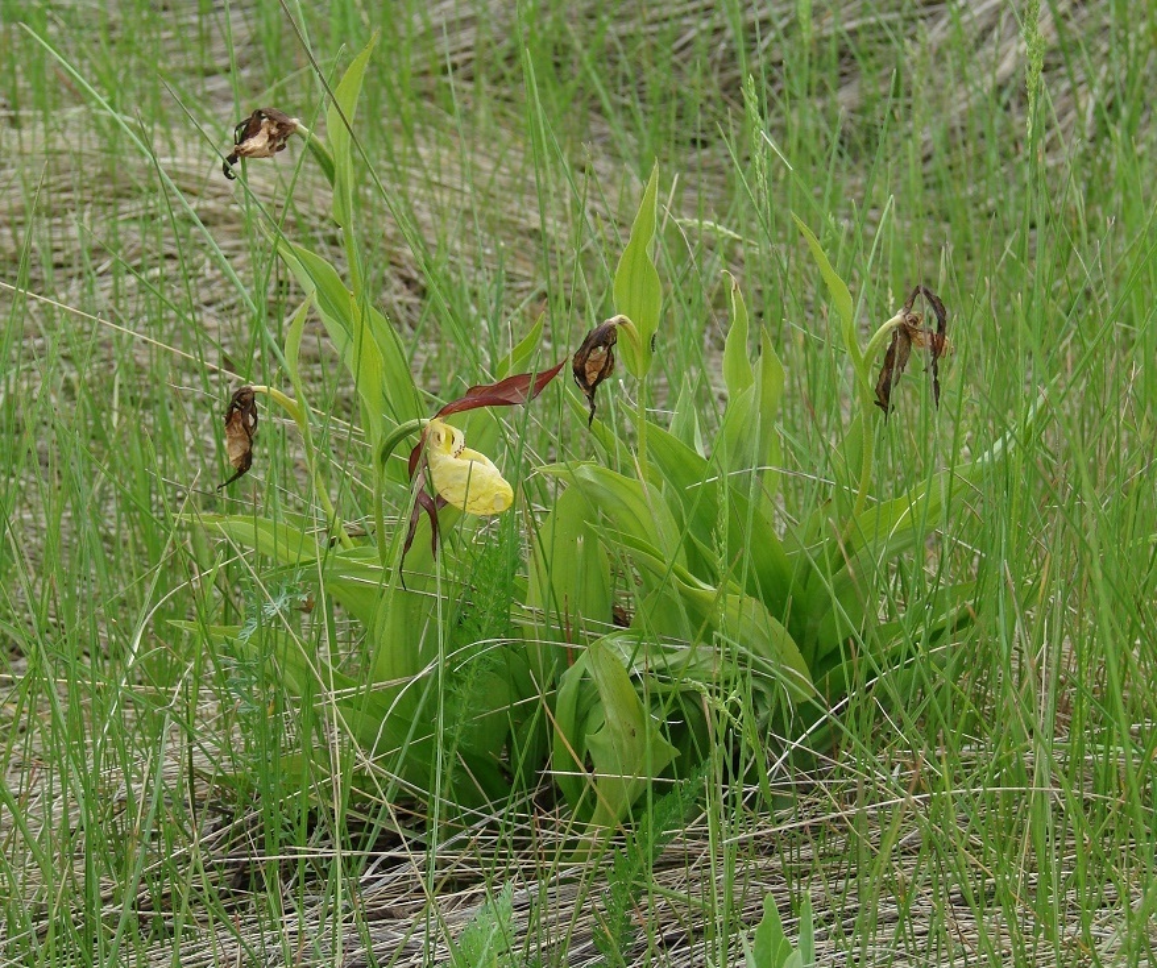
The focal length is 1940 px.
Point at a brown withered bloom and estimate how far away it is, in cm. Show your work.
Location: (909, 340)
Endpoints: (884, 415), (934, 294)
Apparent size = √((934 - 884)² + (415 - 294)²) = 131 px
Real size ≈ 5.9 cm
Distance from the camera = focal length · real size / apparent size = 1940 · 5.9 / 131 = 87.4 cm
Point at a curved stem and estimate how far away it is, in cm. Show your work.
Location: (866, 410)
Endpoints: (850, 526), (900, 310)
Apparent size = √((900 - 850)² + (526 - 310)²) = 222 px
Real size ≈ 10.3 cm
Distance from the camera = focal length · real size / apparent size = 1940 · 10.3 / 222 = 90.0 cm
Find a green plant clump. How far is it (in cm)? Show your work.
Location: (597, 563)
Endpoints: (215, 516), (966, 595)
Apparent size = √((966 - 215)² + (595 - 516)²) = 755 px
Real size ≈ 35.6 cm
Distance from the camera = focal length · real size / apparent size = 1940 · 35.6 / 755 = 91.5 cm
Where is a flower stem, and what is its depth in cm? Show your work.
Location: (310, 457)
Endpoints: (276, 387), (349, 547)
Apparent size = √((349 - 276)² + (547 - 387)²) = 176 px
Real size ≈ 8.3 cm
Distance from the camera = focal length · real size / apparent size = 1940 · 8.3 / 176 = 91.5 cm
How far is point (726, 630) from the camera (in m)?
0.879
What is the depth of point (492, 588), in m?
0.895
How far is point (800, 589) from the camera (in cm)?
93.4
